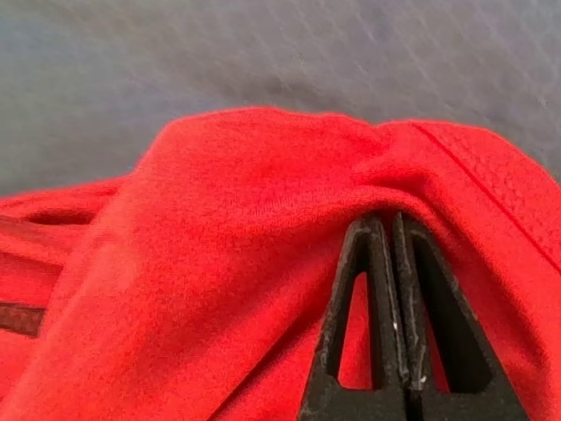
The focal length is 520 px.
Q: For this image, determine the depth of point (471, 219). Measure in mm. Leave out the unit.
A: 112
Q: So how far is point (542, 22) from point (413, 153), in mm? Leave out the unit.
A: 54
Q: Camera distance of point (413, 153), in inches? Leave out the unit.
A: 4.7
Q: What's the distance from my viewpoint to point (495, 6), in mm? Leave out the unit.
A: 135
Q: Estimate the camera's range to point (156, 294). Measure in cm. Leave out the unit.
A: 12.0
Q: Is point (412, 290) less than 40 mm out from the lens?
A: no
